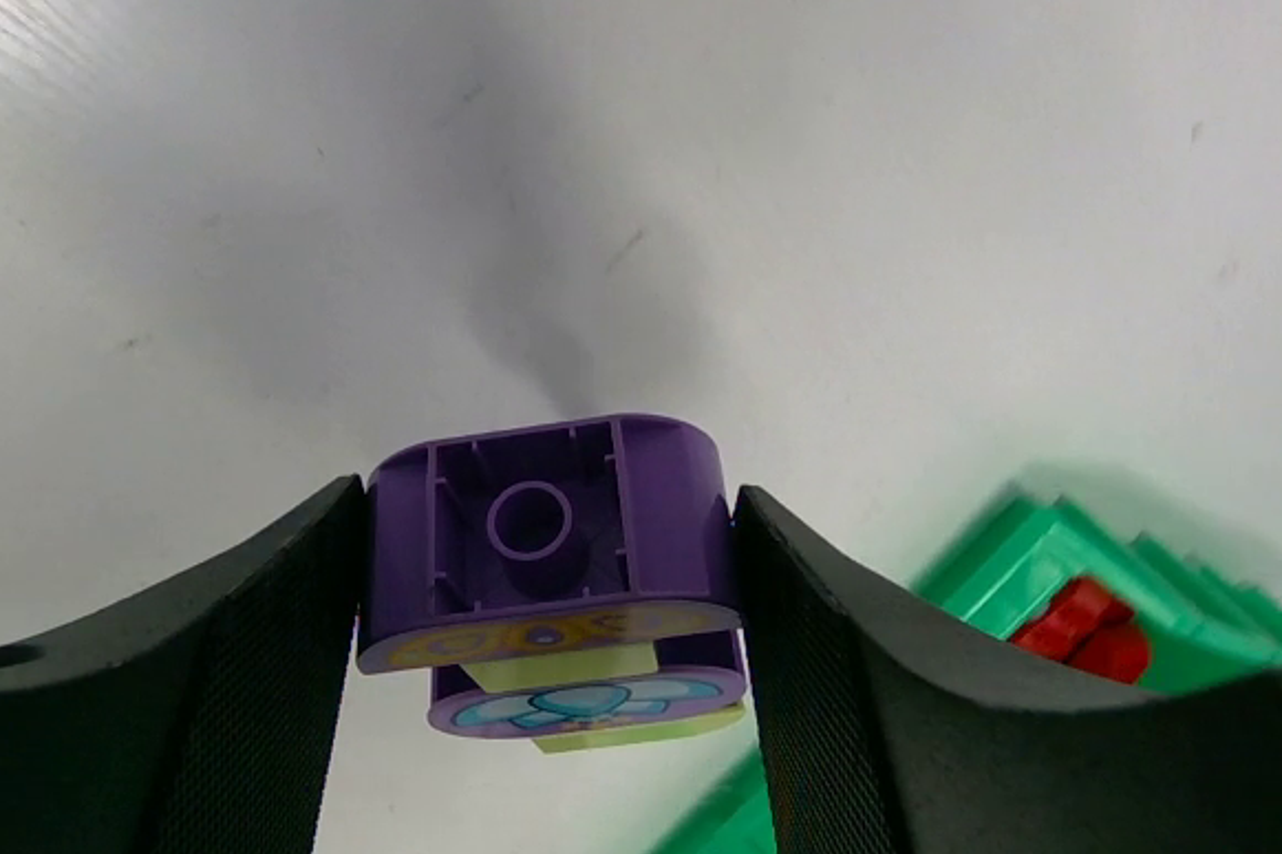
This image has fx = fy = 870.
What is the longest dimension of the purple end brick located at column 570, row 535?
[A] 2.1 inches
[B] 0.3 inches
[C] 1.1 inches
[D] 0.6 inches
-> A
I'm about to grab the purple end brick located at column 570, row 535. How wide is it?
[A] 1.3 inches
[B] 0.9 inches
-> A
